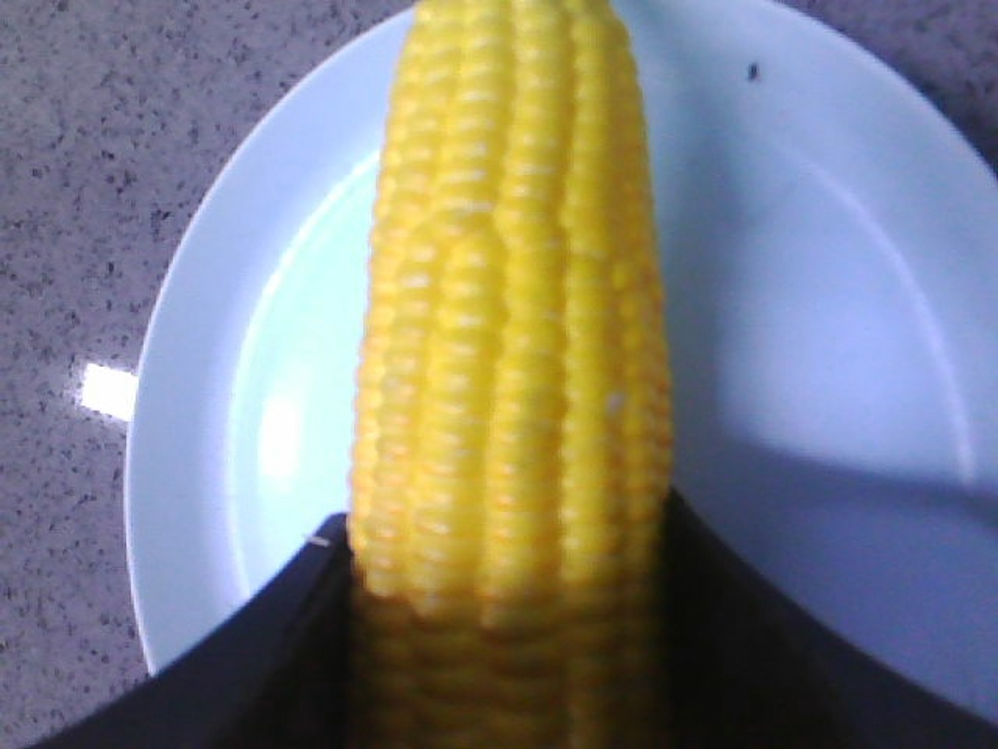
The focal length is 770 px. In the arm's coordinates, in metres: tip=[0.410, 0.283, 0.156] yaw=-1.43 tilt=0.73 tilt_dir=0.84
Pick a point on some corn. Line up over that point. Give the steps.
Corn: at (515, 440)
Going straight down, the gripper lands at: (513, 567)
Gap right in the picture ≈ 0.013 m
Gap up in the picture ≈ 0.017 m
Picture right, in the arm's axes = (cos(yaw), sin(yaw)) = (cos(-1.43), sin(-1.43)) = (0.140, -0.990)
Picture up, in the arm's axes = (-sin(yaw), cos(yaw)) = (0.990, 0.140)
Move = gap right × picture right + gap up × picture up = 0.013 × (0.140, -0.990) + 0.017 × (0.990, 0.140) = (0.019, -0.010) m
Goal = tip + move = (0.410, 0.283) + (0.019, -0.010) = (0.429, 0.273) m
Length of the move = √(0.019² + (-0.010)²) = 0.021 m
Lined up already (within 0.02 m)? 0.021 ≥ 0.02, so no
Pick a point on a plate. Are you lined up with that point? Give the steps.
Plate: at (830, 211)
Going straight down, the gripper lands at: (513, 567)
Gap right in the picture ≈ 0.045 m
Gap up in the picture ≈ 0.055 m
Picture right, in the arm's axes = (cos(yaw), sin(yaw)) = (cos(-1.43), sin(-1.43)) = (0.140, -0.990)
Picture up, in the arm's axes = (-sin(yaw), cos(yaw)) = (0.990, 0.140)
Move = gap right × picture right + gap up × picture up = 0.045 × (0.140, -0.990) + 0.055 × (0.990, 0.140) = (0.061, -0.037) m
Goal = tip + move = (0.410, 0.283) + (0.061, -0.037) = (0.471, 0.246) m
Length of the move = √(0.061² + (-0.037)²) = 0.071 m
Lined up (within 0.02 m)? 0.071 ≥ 0.02, so no
